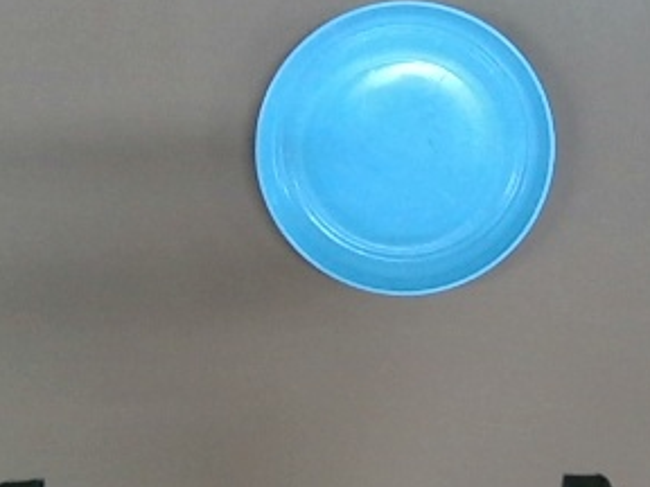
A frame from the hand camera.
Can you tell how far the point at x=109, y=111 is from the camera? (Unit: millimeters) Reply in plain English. Somewhere near 606mm.
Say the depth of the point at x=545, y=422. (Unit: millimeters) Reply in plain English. It's about 645mm away.
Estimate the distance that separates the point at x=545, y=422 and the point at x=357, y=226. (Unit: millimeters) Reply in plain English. I get 202mm.
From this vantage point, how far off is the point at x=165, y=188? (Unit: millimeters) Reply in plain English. 618mm.
